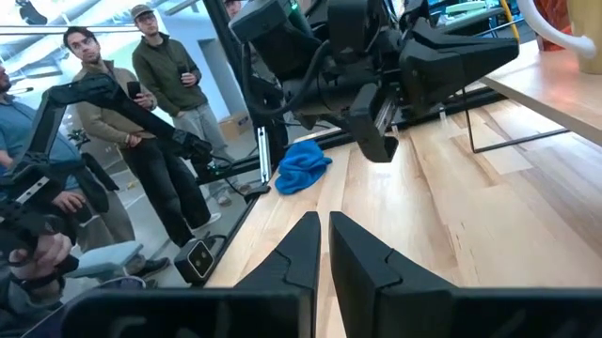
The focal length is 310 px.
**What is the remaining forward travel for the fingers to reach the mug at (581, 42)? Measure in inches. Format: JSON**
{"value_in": 6.2}

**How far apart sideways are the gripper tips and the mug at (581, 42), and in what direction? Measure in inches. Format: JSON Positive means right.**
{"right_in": 8.2}

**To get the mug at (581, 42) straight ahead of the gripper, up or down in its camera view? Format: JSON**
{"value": "up"}

